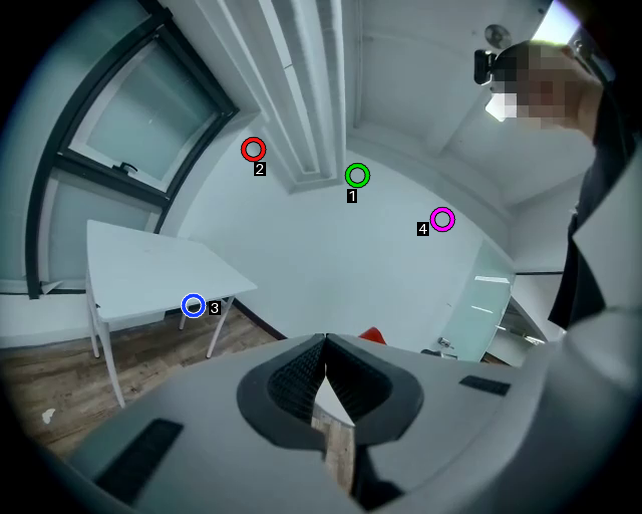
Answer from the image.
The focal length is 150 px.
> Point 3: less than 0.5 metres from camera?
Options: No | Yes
No
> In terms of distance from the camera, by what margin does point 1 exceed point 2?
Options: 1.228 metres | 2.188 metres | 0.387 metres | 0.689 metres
0.689 metres
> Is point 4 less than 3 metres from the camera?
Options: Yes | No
Yes
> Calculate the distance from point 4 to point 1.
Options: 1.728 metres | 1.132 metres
1.132 metres
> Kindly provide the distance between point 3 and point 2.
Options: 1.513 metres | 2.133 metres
1.513 metres
